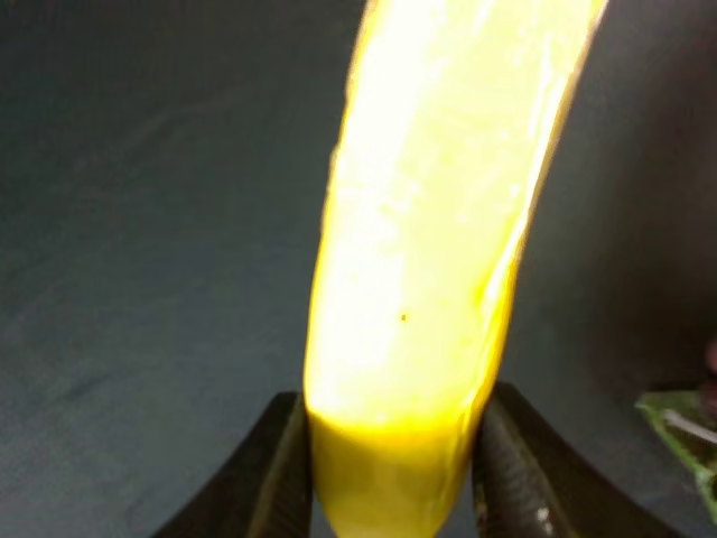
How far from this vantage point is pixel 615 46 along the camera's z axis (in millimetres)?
309

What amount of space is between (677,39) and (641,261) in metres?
0.10

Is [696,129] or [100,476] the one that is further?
[100,476]

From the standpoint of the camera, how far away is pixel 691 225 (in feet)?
0.98

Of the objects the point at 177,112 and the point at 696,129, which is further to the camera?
the point at 177,112

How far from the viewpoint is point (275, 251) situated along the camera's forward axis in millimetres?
323

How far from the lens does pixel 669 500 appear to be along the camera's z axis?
0.962 ft

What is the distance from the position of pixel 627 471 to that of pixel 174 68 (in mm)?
280

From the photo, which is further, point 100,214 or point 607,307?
point 100,214

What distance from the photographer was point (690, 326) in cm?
29.6

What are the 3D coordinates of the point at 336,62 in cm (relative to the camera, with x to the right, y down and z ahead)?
(-1.0, -9.7, 32.5)

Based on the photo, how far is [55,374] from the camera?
333 mm

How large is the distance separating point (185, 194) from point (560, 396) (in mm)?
198

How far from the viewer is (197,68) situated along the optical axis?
335 mm

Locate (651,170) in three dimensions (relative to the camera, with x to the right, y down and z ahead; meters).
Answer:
(0.130, -0.042, 0.303)

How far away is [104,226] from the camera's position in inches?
13.19

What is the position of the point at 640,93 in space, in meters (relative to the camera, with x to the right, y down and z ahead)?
(0.126, -0.076, 0.306)

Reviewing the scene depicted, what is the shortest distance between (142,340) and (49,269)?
5.9 centimetres

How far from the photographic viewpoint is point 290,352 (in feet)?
1.04

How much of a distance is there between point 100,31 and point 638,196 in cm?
26.9

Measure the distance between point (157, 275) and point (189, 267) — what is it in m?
0.02
